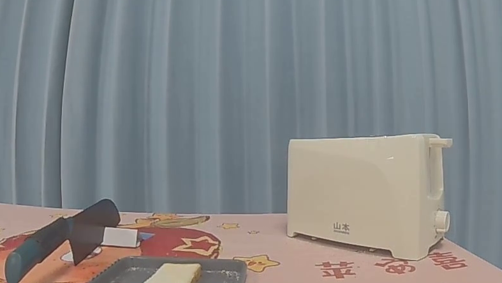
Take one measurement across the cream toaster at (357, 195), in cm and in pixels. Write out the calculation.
True span ≈ 23.5 cm
Opposite edges: (287, 194), (444, 197)
Apparent span = √((444 − 287)² + (197 − 194)²) = 157 px
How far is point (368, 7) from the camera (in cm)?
124.6
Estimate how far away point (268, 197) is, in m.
1.194
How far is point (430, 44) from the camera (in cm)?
124.3
